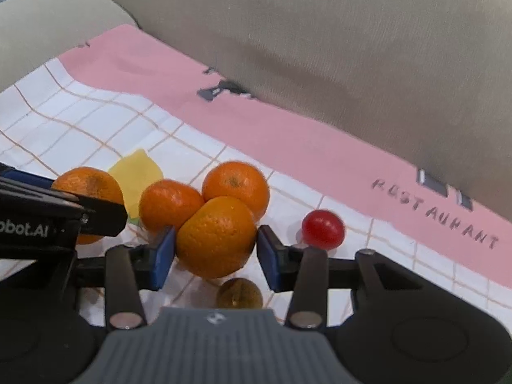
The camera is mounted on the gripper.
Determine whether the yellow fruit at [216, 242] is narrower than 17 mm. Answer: Nope
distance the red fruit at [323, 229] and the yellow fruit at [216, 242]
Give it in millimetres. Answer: 105
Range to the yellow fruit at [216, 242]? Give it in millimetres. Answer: 124
